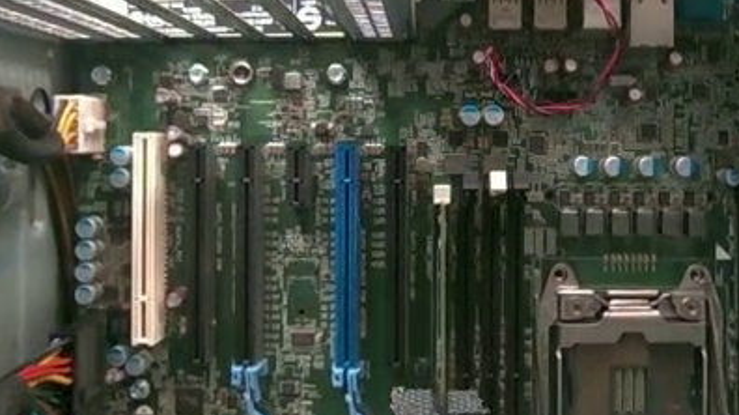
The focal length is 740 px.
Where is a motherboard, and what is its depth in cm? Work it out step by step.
Pixel: (342, 245)
Endpoints: (77, 273), (735, 236)
Apparent size = √((735 - 77)² + (273 - 236)²) = 659 px
Physical size ≈ 27.4 cm
Distance = focal length × physical size / apparent size = 740 × 27.4 / 659 = 30.8 cm
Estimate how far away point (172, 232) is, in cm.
31.3
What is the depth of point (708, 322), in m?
0.30
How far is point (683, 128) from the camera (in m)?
0.31
